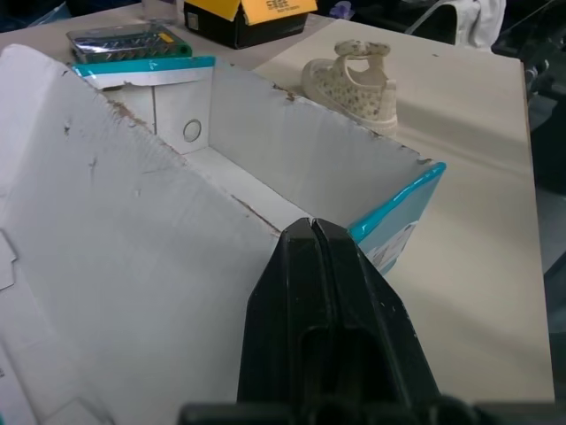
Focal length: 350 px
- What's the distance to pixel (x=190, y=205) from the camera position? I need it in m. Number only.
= 0.118
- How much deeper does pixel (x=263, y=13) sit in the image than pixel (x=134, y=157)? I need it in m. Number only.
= 0.416
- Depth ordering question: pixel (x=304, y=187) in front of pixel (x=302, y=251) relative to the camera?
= No
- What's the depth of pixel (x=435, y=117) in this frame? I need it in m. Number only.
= 0.447
